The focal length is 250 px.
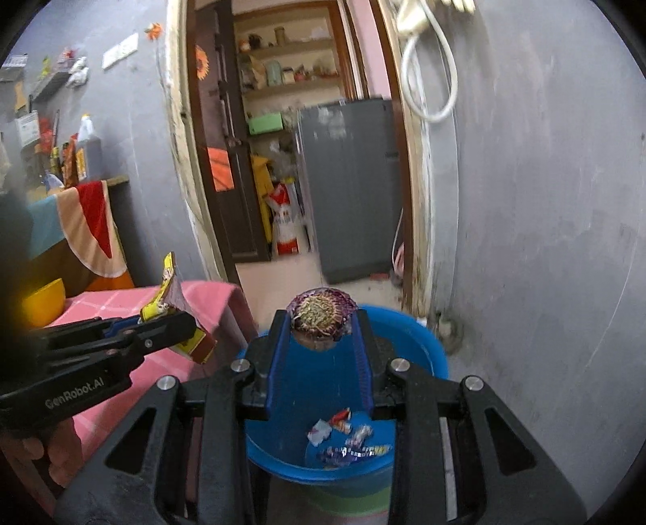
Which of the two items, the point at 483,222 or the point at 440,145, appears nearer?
the point at 483,222

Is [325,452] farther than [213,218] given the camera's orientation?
No

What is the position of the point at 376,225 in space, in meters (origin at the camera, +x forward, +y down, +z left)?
(1.127, -0.147, -0.271)

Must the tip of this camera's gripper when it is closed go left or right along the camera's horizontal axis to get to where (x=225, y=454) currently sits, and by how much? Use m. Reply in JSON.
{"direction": "left", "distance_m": 0.023}

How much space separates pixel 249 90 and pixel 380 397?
2063mm

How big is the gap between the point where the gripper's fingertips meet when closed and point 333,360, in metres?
0.307

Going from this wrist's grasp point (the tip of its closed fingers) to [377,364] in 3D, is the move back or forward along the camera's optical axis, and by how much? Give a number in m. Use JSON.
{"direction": "back", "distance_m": 0.050}

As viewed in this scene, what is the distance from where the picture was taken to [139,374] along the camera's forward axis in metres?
0.167

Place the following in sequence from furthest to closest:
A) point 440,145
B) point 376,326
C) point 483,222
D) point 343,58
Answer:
point 343,58
point 440,145
point 483,222
point 376,326

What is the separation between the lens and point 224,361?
12.04 inches

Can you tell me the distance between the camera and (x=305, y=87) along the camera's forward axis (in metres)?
1.643

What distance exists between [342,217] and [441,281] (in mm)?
514

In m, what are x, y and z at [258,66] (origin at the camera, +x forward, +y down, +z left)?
(1.483, -1.491, 0.474)

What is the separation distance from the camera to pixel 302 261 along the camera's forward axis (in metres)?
1.565

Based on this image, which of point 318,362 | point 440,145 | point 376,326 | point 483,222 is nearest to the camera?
point 376,326

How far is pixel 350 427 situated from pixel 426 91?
2.881 feet

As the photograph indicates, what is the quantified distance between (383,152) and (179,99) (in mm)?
842

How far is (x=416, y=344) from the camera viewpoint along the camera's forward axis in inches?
11.11

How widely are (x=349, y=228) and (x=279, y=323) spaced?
104.2cm

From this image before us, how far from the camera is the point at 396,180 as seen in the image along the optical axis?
3.454ft

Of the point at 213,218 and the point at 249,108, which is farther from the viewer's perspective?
the point at 249,108

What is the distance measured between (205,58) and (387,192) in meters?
1.436

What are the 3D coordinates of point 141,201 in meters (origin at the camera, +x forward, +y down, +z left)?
(0.649, -0.182, 0.582)

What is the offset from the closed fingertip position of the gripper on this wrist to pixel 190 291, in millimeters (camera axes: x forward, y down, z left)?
(181, 12, 179)

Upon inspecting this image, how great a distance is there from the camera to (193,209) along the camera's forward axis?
27.13 inches

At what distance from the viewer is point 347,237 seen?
113.7 cm

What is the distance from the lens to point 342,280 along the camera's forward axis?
4.037ft
